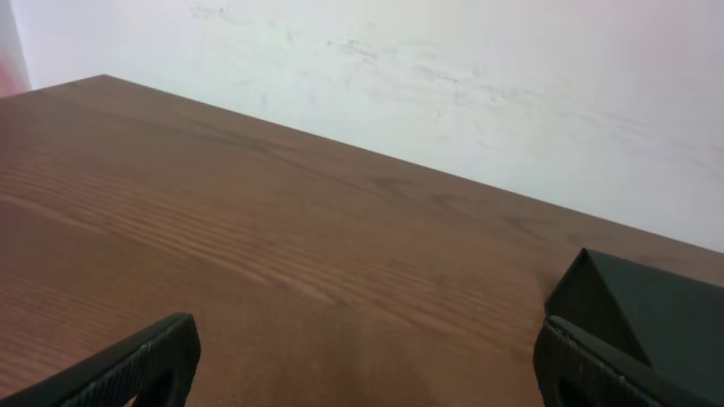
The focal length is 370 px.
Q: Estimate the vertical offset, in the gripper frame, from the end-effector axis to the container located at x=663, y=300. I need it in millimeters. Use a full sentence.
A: The TCP, moving up or down in the gripper's own frame to center on the container located at x=663, y=300, needs to go 132 mm down.
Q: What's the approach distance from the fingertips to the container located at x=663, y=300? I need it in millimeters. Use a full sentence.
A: The along-axis distance from the fingertips to the container located at x=663, y=300 works out to 165 mm.
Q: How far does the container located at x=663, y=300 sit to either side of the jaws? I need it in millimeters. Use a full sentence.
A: Seen from the wrist camera, the container located at x=663, y=300 is offset from the fingertips by 248 mm to the right.
